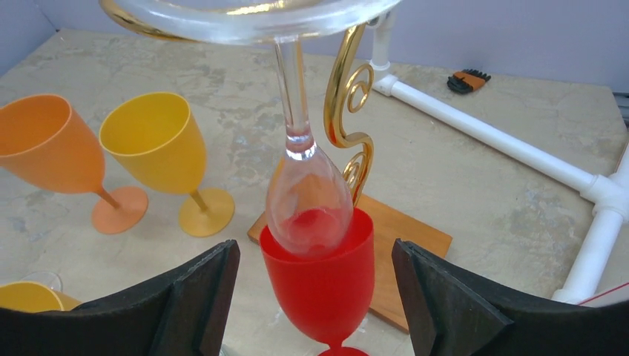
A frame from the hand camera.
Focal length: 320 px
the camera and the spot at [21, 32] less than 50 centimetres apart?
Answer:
No.
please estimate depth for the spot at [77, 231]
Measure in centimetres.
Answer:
42.1 centimetres.
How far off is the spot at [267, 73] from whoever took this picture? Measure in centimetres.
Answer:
59.1 centimetres.
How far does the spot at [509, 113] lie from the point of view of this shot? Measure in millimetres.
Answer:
507 millimetres.
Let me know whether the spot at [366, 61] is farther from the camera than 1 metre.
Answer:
No.
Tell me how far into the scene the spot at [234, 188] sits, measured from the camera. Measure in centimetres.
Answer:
44.8 centimetres.
